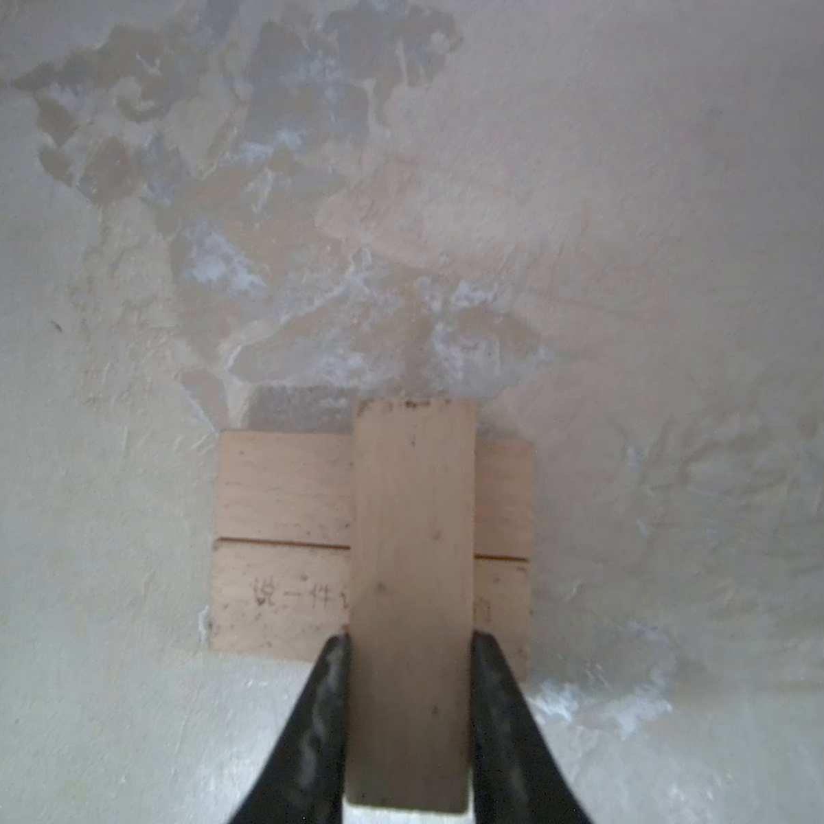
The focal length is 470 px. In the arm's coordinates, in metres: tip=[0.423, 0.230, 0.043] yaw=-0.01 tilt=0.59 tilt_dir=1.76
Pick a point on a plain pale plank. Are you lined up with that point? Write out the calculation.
Plain pale plank: at (413, 439)
Going straight down, the gripper lands at: (403, 670)
Gap right in the image ≈ 0.004 m
Gap up in the image ≈ 0.044 m
Image right, in the arm's axes = (cos(yaw), sin(yaw)) = (cos(-0.01), sin(-0.01)) = (1.000, -0.010)
Image up, in the arm's axes = (-sin(yaw), cos(yaw)) = (0.010, 1.000)
Move = gap right × image right + gap up × image up = 0.004 × (1.000, -0.010) + 0.044 × (0.010, 1.000) = (0.004, 0.044) m
Target = tip + move = (0.423, 0.230) + (0.004, 0.044) = (0.427, 0.274) m
Distance to move = √(0.004² + 0.044²) = 0.044 m
Lined up (within 0.02 m)? 0.044 ≥ 0.02, so no
